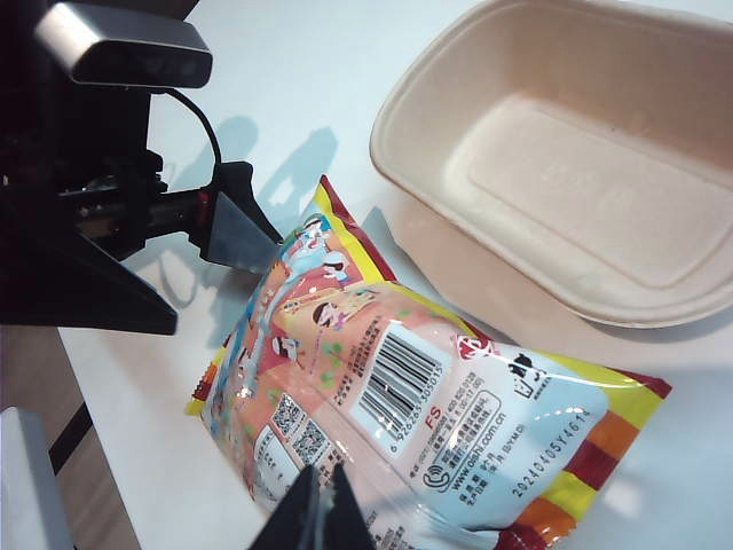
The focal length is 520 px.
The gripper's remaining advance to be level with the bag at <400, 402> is 0.06 m.
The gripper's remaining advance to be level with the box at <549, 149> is 0.19 m.
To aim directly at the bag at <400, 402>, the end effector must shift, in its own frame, down.
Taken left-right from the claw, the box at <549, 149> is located 0.09 m to the right.
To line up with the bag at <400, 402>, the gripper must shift right.
